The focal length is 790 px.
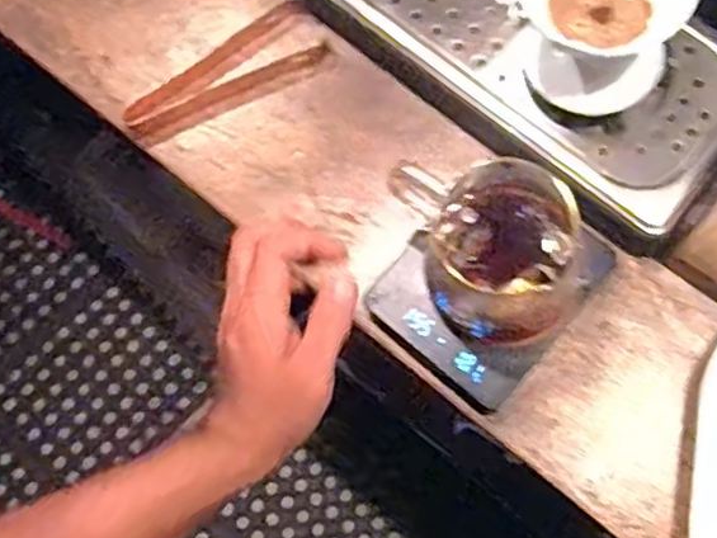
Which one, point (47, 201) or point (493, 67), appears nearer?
point (493, 67)

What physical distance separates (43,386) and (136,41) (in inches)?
37.14

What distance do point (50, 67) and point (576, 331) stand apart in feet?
1.564

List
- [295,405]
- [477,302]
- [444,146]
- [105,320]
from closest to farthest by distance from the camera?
[295,405] < [477,302] < [444,146] < [105,320]

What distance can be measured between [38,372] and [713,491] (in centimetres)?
126.0

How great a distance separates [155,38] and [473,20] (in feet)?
0.888

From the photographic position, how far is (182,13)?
2.239 feet

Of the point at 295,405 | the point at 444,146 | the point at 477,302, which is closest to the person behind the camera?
the point at 295,405

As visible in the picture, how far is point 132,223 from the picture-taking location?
1487mm

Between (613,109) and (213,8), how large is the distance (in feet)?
1.135

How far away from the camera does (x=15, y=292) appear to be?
1530mm

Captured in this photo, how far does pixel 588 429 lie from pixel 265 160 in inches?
12.65

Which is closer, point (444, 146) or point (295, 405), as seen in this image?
point (295, 405)

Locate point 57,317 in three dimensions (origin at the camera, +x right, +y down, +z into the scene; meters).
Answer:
(-0.519, 0.084, 1.498)

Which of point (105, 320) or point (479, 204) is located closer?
point (479, 204)

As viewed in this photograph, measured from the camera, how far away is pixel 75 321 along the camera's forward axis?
58.68 inches

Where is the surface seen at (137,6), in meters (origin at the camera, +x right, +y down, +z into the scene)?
(-0.178, -0.218, 0.684)

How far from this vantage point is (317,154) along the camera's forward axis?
24.92 inches

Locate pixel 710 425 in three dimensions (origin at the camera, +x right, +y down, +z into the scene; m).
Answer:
(0.232, 0.104, 0.491)

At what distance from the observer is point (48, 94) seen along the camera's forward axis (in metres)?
1.541

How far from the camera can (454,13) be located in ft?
1.948

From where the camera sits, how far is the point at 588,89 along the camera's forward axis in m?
0.554

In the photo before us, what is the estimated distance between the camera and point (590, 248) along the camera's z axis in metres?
0.565
